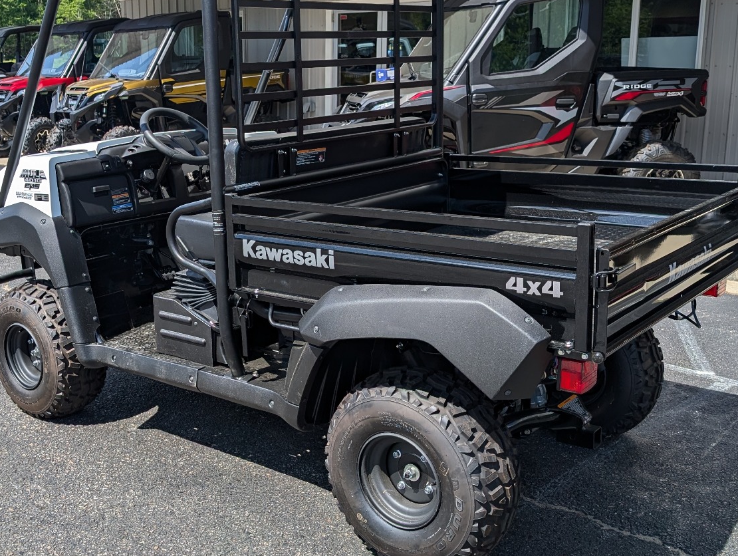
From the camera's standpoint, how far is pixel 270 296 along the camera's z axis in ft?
11.0

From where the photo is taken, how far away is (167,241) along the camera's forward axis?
13.2ft

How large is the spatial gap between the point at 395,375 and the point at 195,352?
995 mm

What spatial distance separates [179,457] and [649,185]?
2.39 m

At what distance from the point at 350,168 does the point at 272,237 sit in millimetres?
774

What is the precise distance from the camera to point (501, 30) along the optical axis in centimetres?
810

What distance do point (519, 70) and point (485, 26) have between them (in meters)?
0.49

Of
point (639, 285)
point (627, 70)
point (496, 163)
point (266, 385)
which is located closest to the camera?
point (639, 285)

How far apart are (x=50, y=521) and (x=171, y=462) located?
64 cm

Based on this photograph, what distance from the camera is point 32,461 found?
393cm

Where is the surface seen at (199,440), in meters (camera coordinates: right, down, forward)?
(-0.78, 0.75, 4.16)

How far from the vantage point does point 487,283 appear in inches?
112

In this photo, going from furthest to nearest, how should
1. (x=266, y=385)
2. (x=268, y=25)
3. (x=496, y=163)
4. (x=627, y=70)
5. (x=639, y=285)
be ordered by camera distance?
(x=268, y=25)
(x=627, y=70)
(x=496, y=163)
(x=266, y=385)
(x=639, y=285)

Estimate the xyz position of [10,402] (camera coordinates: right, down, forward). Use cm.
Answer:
(-184, 64, 458)

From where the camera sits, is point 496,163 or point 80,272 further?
point 496,163

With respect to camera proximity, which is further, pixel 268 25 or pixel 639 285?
pixel 268 25

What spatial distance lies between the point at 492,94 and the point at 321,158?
4380 mm

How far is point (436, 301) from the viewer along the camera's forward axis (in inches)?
113

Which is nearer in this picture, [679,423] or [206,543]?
[206,543]

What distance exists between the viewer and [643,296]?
9.86 ft

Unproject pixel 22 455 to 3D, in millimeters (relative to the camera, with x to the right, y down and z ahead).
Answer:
(-1544, 795, 3985)

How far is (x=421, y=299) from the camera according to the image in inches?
114

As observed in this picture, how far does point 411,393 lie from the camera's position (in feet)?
9.95
